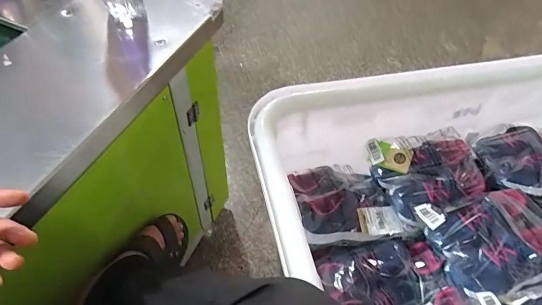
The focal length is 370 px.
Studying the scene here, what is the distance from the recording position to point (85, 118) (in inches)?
19.93

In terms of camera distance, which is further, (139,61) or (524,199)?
(524,199)

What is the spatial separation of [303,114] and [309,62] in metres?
1.107

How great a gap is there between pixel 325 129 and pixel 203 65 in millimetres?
262

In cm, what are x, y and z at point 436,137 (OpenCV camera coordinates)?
(33.3, -3.1, 73.6)

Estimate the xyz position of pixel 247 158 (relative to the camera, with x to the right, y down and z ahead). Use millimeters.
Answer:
(-84, 22, 1337)

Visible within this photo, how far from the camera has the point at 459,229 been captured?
0.618 m

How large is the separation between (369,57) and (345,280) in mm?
1378

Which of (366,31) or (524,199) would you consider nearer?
(524,199)

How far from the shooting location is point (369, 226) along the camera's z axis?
25.96 inches

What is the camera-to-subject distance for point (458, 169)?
69.8 centimetres

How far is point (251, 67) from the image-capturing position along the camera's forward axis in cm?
167.6

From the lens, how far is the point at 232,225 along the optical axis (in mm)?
1154

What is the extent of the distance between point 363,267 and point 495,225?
0.744 ft

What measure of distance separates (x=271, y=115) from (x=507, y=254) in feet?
1.438

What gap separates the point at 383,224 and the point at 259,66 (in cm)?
117.4

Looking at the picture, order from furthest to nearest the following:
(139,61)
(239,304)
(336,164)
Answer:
(336,164) → (139,61) → (239,304)

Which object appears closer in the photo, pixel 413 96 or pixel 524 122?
pixel 413 96

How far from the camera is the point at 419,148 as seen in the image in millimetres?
735

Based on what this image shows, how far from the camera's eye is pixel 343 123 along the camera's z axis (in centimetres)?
67.7

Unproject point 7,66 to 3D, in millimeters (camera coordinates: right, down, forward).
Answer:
(-390, -128, 542)

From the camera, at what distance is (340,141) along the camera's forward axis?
707 millimetres

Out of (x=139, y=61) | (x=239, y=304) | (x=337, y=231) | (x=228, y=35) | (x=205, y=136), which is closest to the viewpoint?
(x=239, y=304)
